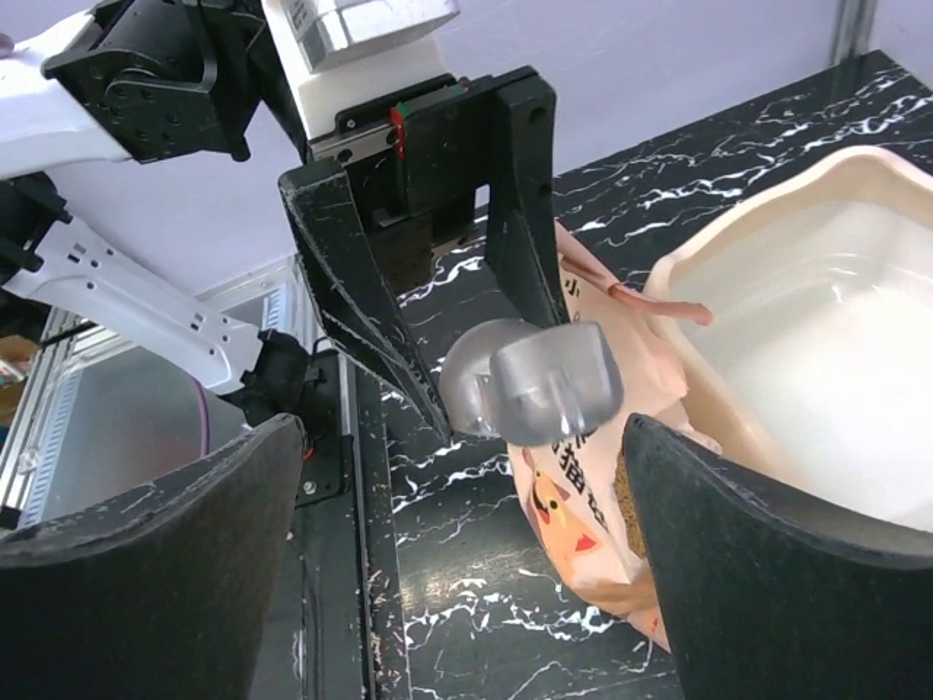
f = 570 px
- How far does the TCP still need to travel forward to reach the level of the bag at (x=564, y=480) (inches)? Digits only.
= 3.9
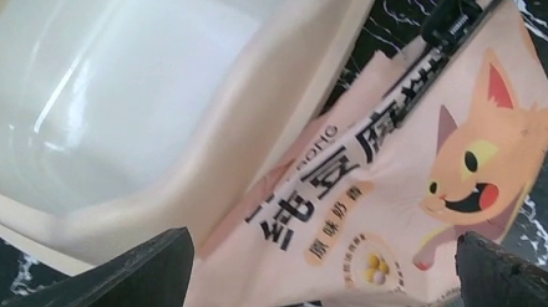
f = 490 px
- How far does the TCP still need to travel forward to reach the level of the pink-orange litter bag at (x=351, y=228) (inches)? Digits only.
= 2.5
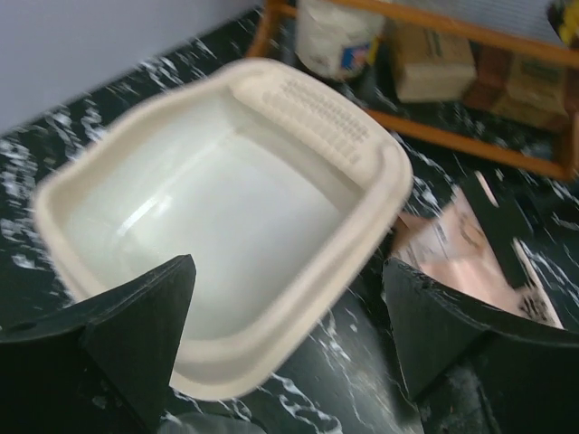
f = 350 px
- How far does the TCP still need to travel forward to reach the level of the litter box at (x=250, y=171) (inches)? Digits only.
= 11.2
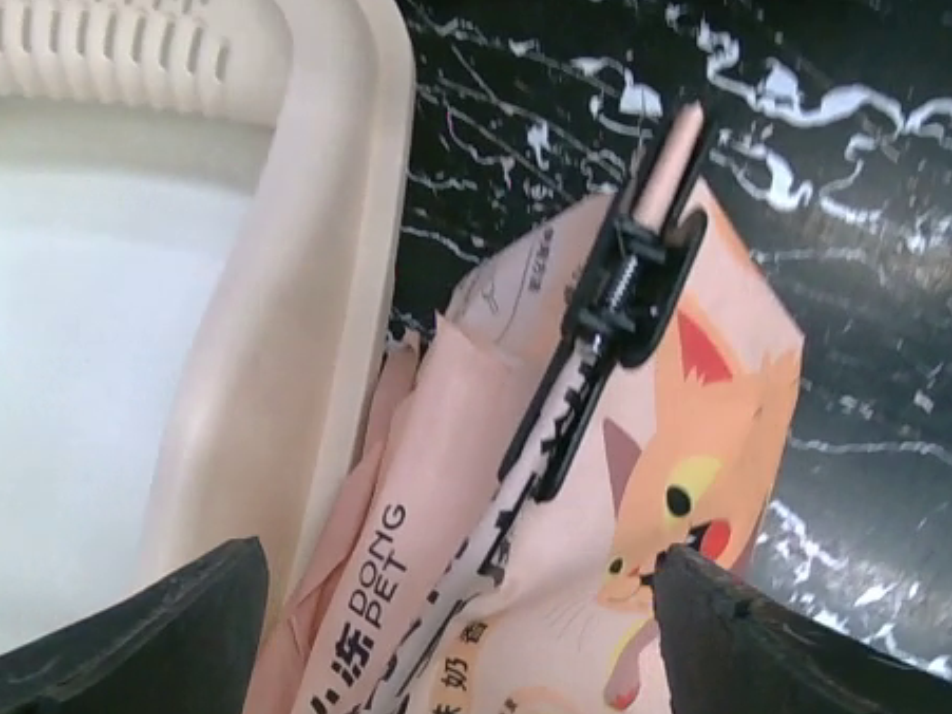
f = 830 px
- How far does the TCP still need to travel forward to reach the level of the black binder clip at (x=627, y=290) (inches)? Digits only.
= 2.5
